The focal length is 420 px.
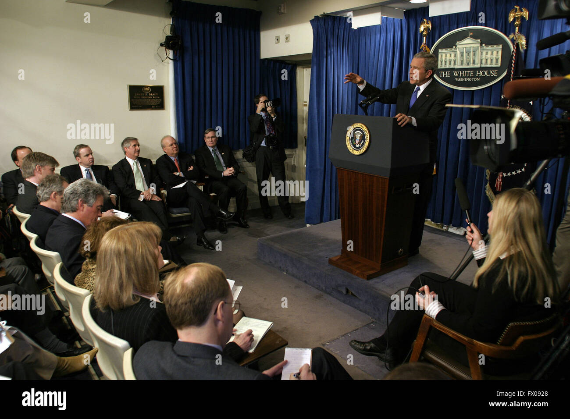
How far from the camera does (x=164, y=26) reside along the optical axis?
5129 millimetres

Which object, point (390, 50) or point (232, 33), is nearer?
point (390, 50)

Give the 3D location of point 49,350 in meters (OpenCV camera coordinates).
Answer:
(-1.34, 0.80, 2.41)

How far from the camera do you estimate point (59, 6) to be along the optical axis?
4.39 metres

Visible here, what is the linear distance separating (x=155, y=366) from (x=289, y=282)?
2352mm

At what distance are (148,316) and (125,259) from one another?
0.26 m

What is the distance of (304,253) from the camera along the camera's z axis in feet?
12.0

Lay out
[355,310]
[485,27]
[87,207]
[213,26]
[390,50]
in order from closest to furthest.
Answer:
[87,207] < [355,310] < [485,27] < [390,50] < [213,26]

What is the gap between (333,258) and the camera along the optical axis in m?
3.34

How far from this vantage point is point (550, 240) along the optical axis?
3.48 meters

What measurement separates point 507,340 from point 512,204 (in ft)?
1.79

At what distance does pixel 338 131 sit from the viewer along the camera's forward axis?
2980 millimetres

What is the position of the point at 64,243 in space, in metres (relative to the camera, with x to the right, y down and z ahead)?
(-1.26, 0.19, 2.42)

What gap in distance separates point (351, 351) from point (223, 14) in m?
4.64

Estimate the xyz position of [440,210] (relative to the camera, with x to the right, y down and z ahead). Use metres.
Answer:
(1.57, 0.01, 4.29)

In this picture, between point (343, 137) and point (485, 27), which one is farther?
point (485, 27)

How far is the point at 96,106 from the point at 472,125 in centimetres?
426

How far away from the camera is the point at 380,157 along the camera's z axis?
2.68 m

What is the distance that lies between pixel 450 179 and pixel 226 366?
11.5ft

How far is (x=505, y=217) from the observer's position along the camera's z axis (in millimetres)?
1743

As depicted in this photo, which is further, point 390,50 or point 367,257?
point 390,50

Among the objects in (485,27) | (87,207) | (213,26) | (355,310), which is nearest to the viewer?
(87,207)

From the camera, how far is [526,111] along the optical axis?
336 centimetres
